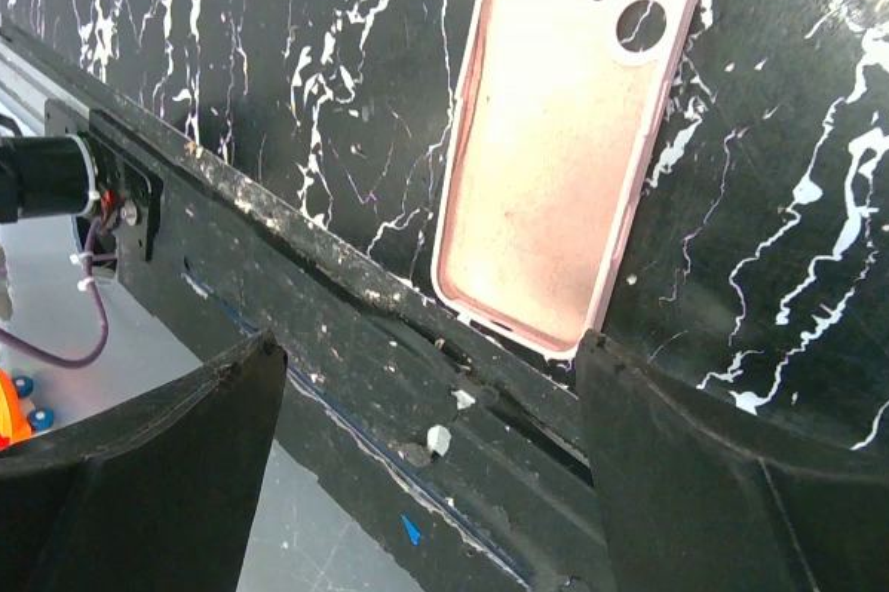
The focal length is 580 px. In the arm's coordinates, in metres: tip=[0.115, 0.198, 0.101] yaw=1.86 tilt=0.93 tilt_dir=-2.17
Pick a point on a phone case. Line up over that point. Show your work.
Phone case: pixel (563, 89)
Going straight down, the gripper lands at: (581, 287)
Offset right in the image ≈ -0.009 m
Offset up in the image ≈ 0.071 m
Image right, in the arm's axes = (cos(yaw), sin(yaw)) = (cos(1.86), sin(1.86)) = (-0.285, 0.958)
Image up, in the arm's axes = (-sin(yaw), cos(yaw)) = (-0.958, -0.285)
Move = offset right · image right + offset up · image up = -0.009 · (-0.285, 0.958) + 0.071 · (-0.958, -0.285) = (-0.065, -0.029) m
New position = tip + move = (0.115, 0.198) + (-0.065, -0.029) = (0.050, 0.169) m
Distance to move = √((-0.065)² + (-0.029)²) = 0.071 m
Lined up to begin with (within 0.02 m)? 0.071 ≥ 0.02, so no
